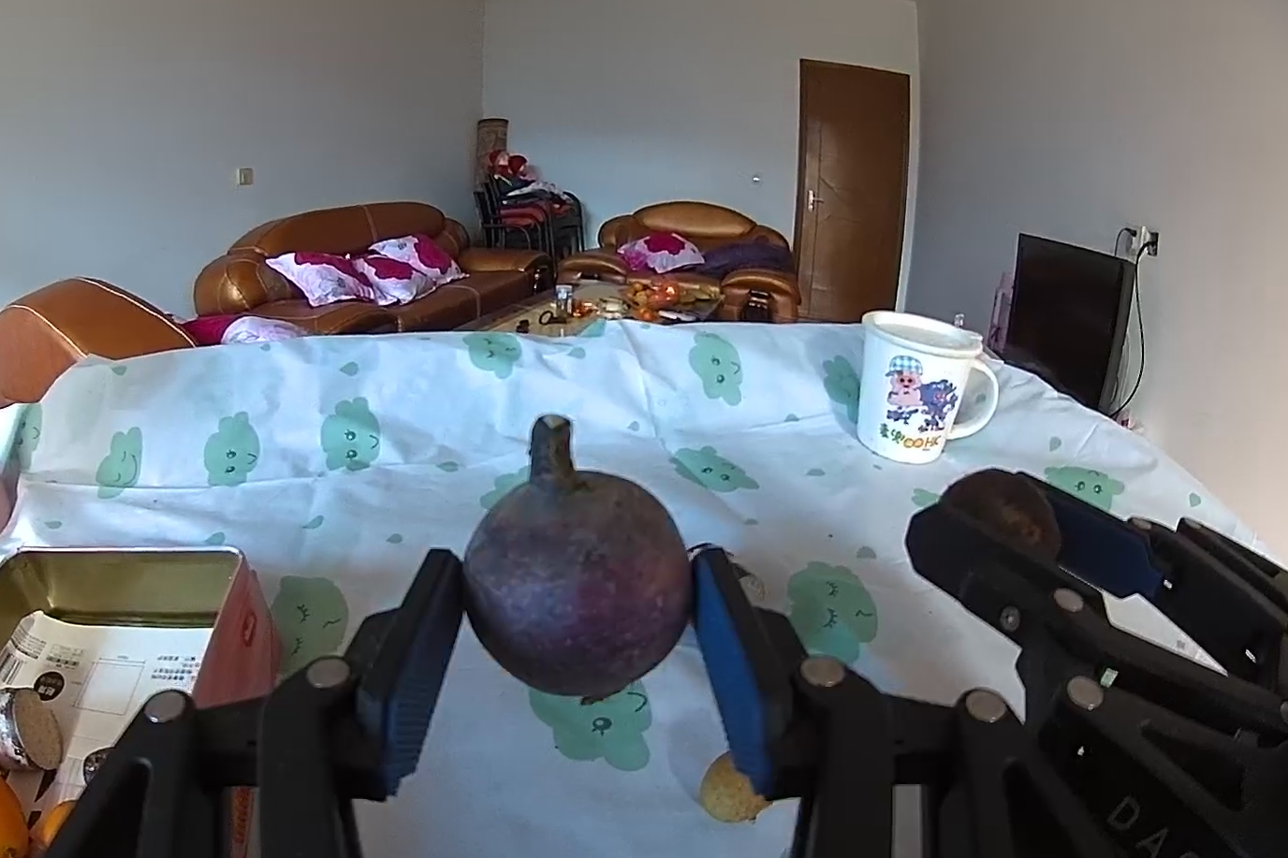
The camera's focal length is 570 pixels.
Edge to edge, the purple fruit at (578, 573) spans 1.7 in.
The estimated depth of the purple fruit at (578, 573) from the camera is 3.8 in.
